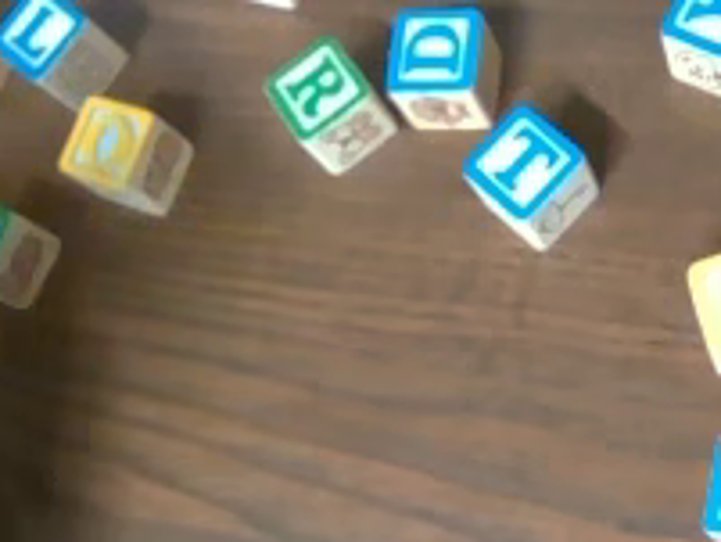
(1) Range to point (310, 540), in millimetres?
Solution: Roughly 398 millimetres from the viewpoint.
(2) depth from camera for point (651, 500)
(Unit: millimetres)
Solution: Depth: 360 millimetres.
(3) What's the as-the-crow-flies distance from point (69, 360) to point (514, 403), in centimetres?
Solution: It's about 17.2 centimetres.
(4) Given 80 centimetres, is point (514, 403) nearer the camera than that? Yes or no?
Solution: Yes.
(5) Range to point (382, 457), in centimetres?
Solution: It's 39.8 centimetres away.
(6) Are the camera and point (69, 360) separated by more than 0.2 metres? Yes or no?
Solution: Yes.
